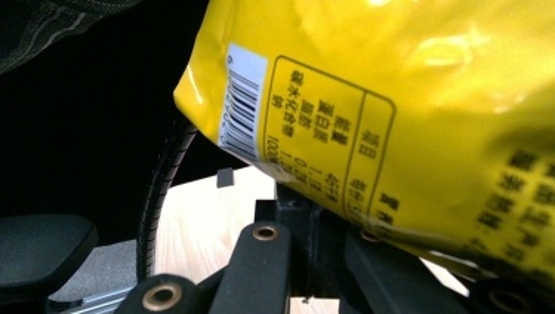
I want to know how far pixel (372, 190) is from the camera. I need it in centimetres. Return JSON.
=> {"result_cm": 6.5}
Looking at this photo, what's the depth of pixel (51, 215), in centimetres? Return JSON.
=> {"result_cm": 29.5}
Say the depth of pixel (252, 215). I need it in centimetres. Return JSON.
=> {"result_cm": 33.9}
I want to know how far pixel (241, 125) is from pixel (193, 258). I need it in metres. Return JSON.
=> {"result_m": 0.245}
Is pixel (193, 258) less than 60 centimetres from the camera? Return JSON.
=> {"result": true}
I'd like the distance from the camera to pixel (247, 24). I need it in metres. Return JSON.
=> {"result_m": 0.070}
